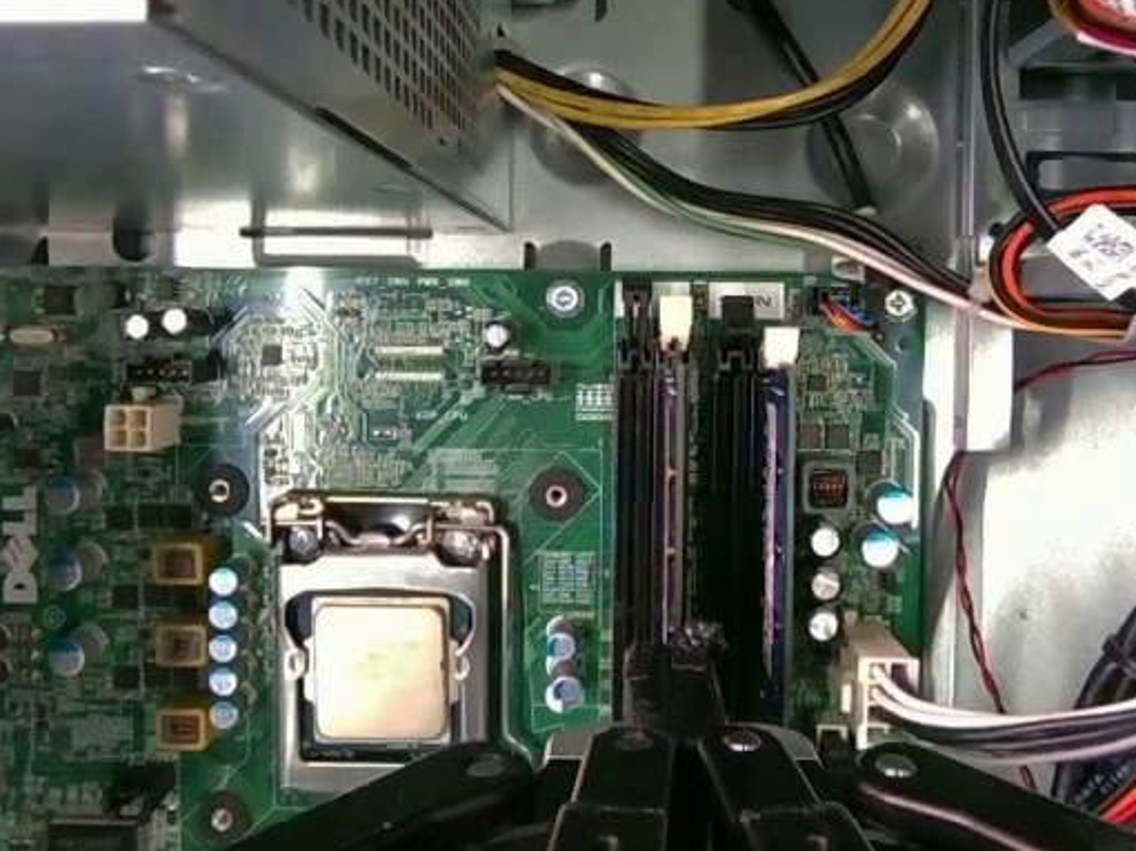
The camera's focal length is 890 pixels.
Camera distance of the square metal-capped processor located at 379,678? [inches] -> 7.5 inches.
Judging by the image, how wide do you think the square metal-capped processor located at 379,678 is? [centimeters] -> 3.1 centimeters.
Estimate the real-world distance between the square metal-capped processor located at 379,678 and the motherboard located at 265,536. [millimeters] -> 40 millimeters.
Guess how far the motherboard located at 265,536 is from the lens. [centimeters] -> 19.4 centimeters.
